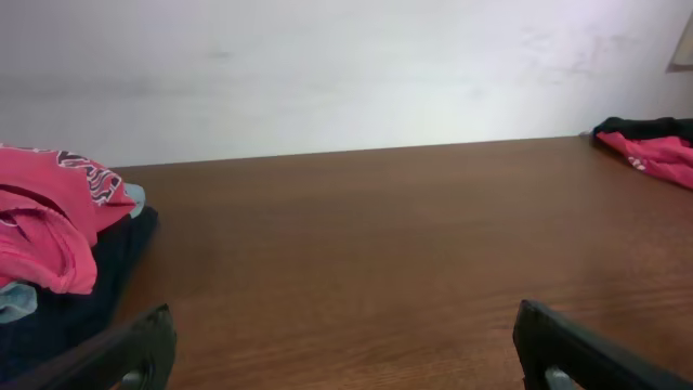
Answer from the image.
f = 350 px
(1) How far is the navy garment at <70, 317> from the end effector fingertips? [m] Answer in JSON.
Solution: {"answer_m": 0.281}
